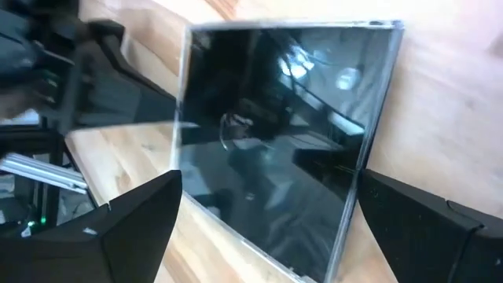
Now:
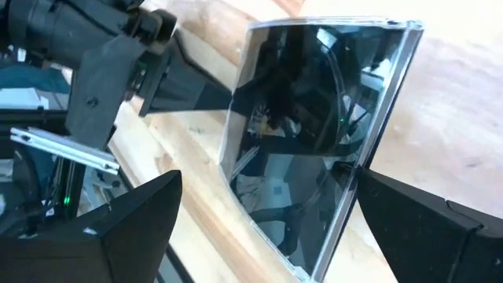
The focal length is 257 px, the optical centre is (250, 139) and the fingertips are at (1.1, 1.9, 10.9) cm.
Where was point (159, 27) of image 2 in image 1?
[81, 34]
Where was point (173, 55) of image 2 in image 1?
[92, 62]
